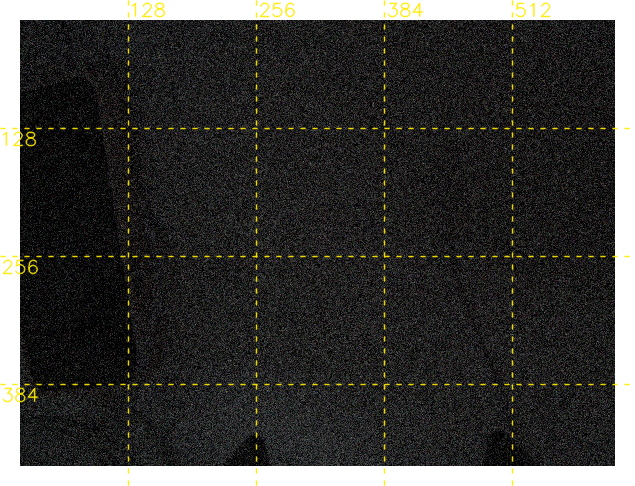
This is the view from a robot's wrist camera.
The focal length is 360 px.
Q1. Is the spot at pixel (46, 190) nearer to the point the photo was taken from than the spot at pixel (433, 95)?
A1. no

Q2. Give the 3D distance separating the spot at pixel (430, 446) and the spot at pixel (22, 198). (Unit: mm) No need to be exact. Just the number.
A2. 251

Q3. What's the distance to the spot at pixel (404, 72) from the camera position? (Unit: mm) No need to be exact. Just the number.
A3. 176

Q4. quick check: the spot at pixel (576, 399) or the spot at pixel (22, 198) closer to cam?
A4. spot at pixel (576, 399)

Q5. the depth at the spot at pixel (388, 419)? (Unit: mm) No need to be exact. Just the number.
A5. 177

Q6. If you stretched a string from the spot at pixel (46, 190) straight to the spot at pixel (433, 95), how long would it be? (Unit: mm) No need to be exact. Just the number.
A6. 212

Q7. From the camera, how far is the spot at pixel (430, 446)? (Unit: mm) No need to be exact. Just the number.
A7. 170

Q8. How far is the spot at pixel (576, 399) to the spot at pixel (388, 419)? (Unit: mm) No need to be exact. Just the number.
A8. 90

